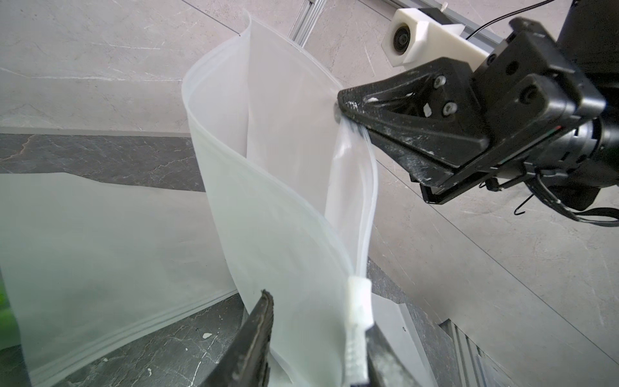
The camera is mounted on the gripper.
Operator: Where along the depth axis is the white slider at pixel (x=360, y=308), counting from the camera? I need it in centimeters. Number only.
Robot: 7.4
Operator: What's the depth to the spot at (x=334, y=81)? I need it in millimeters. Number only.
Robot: 129
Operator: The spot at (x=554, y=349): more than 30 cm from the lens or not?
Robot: yes
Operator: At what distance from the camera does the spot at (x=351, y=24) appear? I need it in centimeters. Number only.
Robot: 54.2
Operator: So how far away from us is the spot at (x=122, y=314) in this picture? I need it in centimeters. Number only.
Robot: 20.8
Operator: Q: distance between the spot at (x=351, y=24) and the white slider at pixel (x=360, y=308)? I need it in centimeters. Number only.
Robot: 63.2
